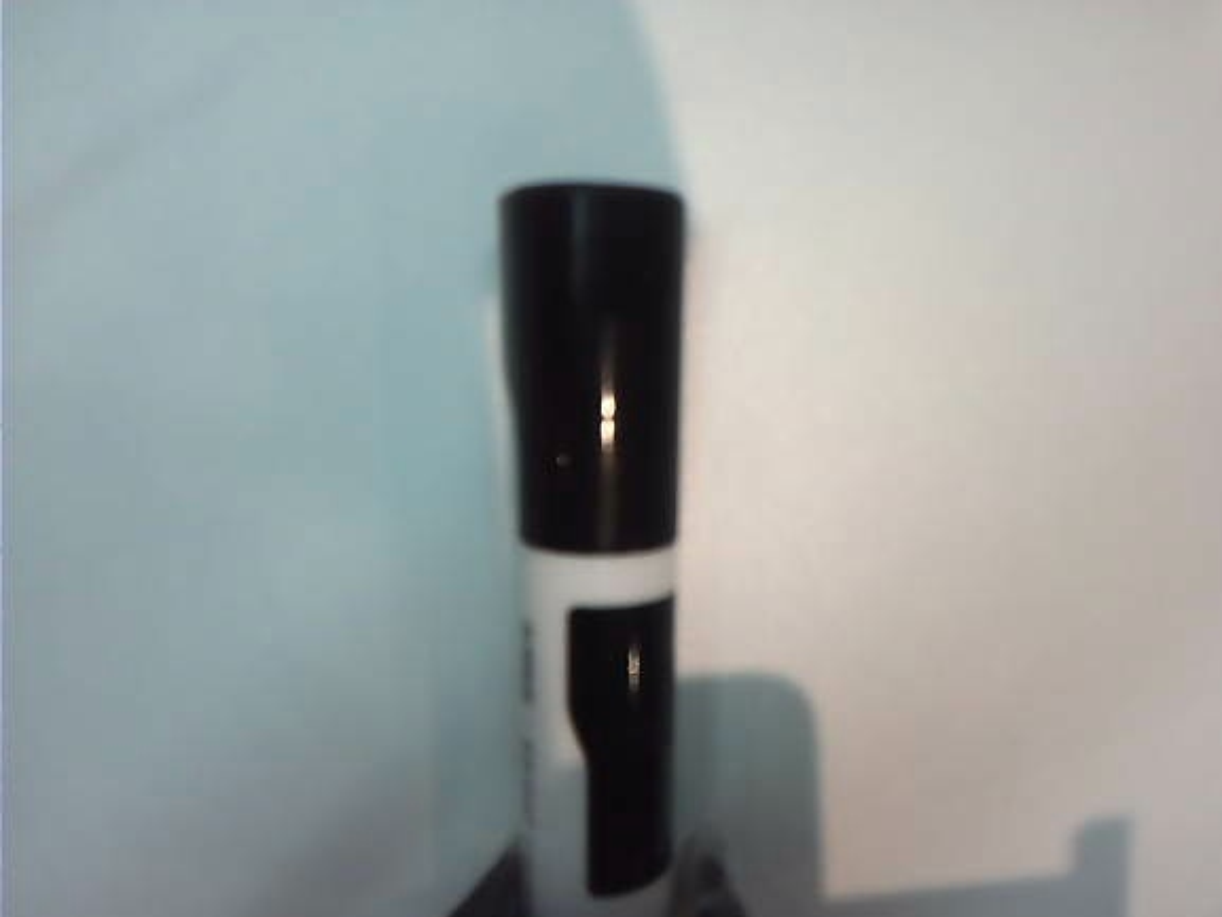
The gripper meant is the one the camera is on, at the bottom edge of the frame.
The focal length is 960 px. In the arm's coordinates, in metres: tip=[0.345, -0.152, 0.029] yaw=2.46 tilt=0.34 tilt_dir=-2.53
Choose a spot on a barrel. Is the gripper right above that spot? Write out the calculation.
Barrel: pixel (596, 636)
Spot straight below the gripper: (601, 895)
Gap right in the picture: about -0.001 m
Gap up in the picture: about 0.029 m
Picture right, in the arm's axes = (cos(yaw), sin(yaw)) = (cos(2.46), sin(2.46)) = (-0.777, 0.630)
Picture up, in the arm's axes = (-sin(yaw), cos(yaw)) = (-0.630, -0.777)
Move = gap right * picture right + gap up * picture up = -0.001 * (-0.777, 0.630) + 0.029 * (-0.630, -0.777) = (-0.017, -0.023) m
Goal = tip + move = (0.345, -0.152) + (-0.017, -0.023) = (0.328, -0.175) m
Distance to move = sqrt((-0.017)^2 + (-0.023)^2) = 0.029 m
Lined up (within 0.02 m)? 0.029 >= 0.02, so no
